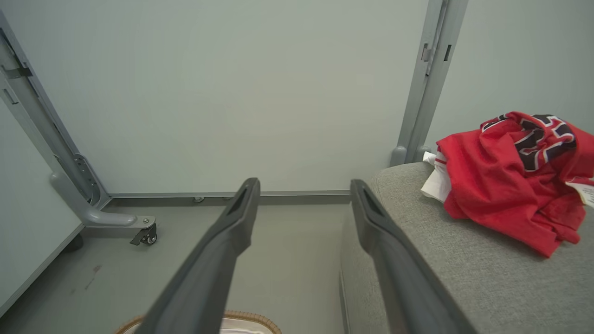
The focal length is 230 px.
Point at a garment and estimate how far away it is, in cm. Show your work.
Pixel: (506, 181)
Edges: (489, 228), (537, 115)
Size in the image = sqrt((537 - 489)**2 + (228 - 115)**2) = 123 px
Actual size ~ 12.3 cm
Distance = focal length * actual size / size in the image = 230 * 12.3 / 123 = 23.0 cm
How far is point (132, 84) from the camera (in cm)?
56.3
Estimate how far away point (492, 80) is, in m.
0.546
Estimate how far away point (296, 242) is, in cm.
66.8
